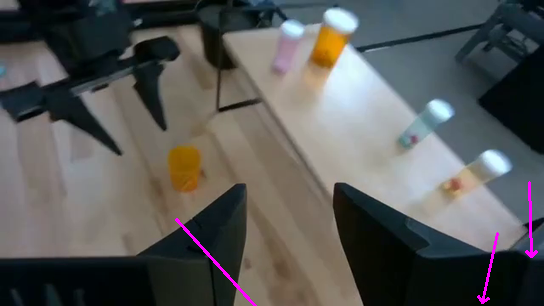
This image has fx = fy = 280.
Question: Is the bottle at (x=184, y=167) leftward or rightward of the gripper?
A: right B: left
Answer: B

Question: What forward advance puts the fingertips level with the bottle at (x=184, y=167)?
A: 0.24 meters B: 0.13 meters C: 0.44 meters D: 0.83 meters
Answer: A

